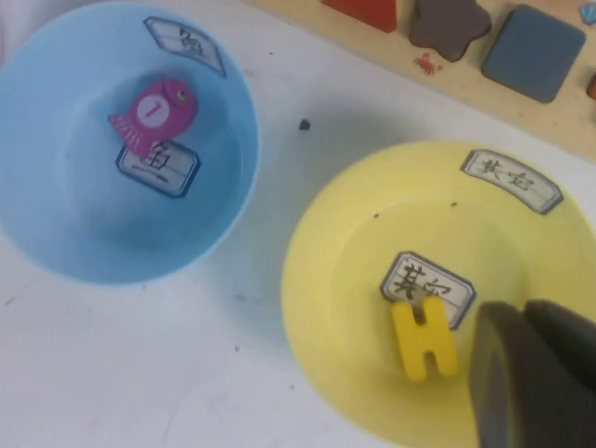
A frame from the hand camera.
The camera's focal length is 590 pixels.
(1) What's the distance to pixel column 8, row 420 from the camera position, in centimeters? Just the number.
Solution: 28.8
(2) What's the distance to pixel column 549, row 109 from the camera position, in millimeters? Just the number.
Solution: 262
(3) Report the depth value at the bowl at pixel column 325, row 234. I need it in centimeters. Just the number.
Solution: 24.6
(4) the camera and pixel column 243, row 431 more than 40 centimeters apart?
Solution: nope
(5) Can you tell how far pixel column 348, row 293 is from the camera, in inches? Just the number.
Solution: 10.4
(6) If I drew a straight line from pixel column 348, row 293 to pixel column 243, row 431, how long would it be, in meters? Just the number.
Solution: 0.080
